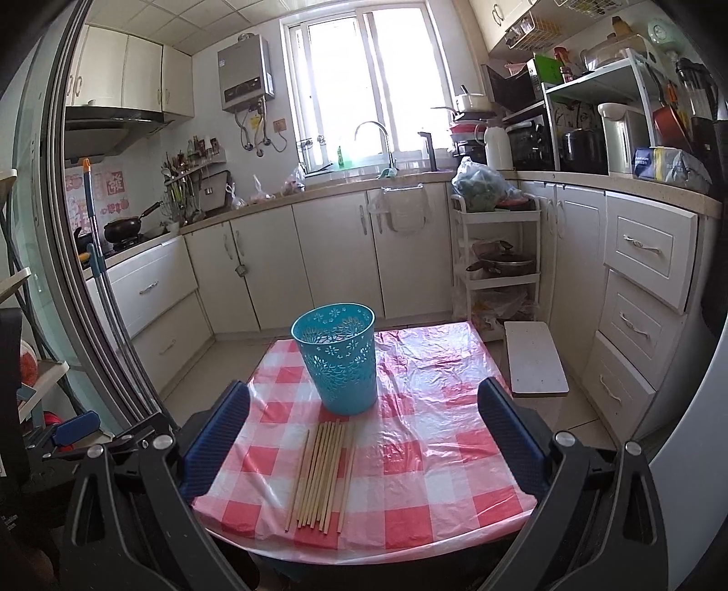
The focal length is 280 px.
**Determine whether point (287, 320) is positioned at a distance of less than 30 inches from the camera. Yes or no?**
no

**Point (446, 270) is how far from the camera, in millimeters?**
Approximately 1333 millimeters.

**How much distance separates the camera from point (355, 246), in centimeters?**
133.2 centimeters, roughly.

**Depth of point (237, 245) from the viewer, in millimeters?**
Roughly 1371 millimeters from the viewpoint.

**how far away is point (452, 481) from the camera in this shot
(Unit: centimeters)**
The camera is 29.5 centimeters from point (452, 481).

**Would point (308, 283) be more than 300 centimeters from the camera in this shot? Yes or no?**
no

